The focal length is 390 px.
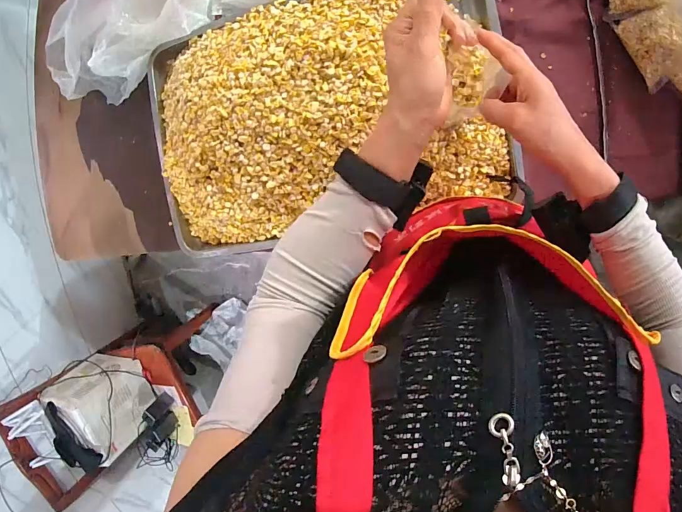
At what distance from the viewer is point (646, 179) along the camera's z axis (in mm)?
505

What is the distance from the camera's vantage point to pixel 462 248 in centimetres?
30.7

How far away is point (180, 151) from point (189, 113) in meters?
0.07

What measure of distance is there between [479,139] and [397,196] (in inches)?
11.09

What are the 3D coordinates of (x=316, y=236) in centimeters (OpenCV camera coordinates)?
(-1.9, -1.6, 31.3)

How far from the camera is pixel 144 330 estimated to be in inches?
54.13

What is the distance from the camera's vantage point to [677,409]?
0.14 metres

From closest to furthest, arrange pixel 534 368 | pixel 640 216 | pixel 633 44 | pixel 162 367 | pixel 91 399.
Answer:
1. pixel 534 368
2. pixel 640 216
3. pixel 633 44
4. pixel 91 399
5. pixel 162 367

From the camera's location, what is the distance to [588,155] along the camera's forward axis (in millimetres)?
252

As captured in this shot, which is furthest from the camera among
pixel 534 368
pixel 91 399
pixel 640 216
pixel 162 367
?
pixel 162 367

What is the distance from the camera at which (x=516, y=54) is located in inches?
10.58

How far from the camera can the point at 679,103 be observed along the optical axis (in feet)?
1.45

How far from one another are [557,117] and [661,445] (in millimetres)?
248

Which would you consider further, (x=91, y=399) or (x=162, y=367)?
(x=162, y=367)

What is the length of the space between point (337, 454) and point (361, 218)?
7.59 inches

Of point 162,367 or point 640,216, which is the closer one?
point 640,216

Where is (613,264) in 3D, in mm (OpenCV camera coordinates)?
(230, 11, 270)

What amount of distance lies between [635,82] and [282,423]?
70.3 cm

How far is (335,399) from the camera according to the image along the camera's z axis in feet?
0.60

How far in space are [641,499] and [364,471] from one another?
0.12 m

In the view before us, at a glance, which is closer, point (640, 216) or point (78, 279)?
point (640, 216)

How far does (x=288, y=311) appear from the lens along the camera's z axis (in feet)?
1.01

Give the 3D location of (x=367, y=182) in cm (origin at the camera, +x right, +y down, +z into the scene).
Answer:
(2.1, -5.7, 29.6)
